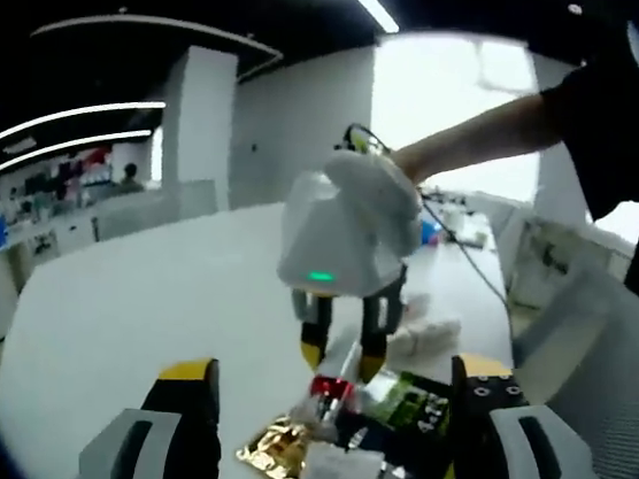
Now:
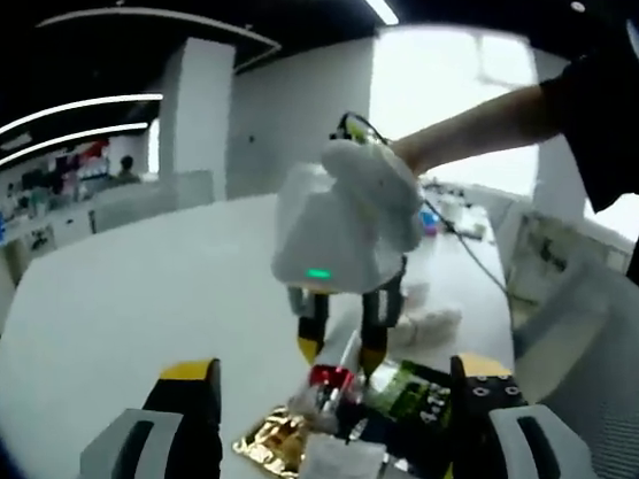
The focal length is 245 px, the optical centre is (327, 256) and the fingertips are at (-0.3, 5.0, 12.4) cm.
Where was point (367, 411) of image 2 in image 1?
[366, 421]
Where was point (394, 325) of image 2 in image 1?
[394, 333]
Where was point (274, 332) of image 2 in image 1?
[276, 340]
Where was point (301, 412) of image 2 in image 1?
[302, 421]
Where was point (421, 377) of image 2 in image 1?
[419, 387]
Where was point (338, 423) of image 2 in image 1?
[338, 432]
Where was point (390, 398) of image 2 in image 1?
[389, 407]
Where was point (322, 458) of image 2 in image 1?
[322, 466]
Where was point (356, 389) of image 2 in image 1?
[356, 400]
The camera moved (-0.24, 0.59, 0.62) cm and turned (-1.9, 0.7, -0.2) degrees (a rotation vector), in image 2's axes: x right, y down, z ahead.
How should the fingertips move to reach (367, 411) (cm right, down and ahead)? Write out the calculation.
Same point in image 1: (366, 421)
Lens distortion: too large to triangulate
Estimated depth ≈ 18.0 cm
Right of the camera ≈ 3.5 cm
Down from the camera ≈ 13.5 cm
From the fingertips = (right, down, depth) − fingertips = (3.5, 13.5, 18.0) − (-0.3, 5.0, 12.4) = (3.8, 8.5, 5.6) cm
Is that point where the fingertips would close? no
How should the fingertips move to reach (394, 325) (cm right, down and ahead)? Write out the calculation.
Same point in image 1: (394, 333)
Lens distortion: small
Corrected for the turn = (394, 333) rotated by (1.9, -0.7, 0.2) degrees = (390, 324)
Parallax in x = 390 − 394 = -4 px, too small to triangulate
Estimated depth ≈ 18.6 cm
Right of the camera ≈ 5.4 cm
Down from the camera ≈ 5.5 cm
From the fingertips = (right, down, depth) − fingertips = (5.4, 5.5, 18.6) − (-0.3, 5.0, 12.4) = (5.7, 0.5, 6.2) cm
Is that point where the fingertips would close? no
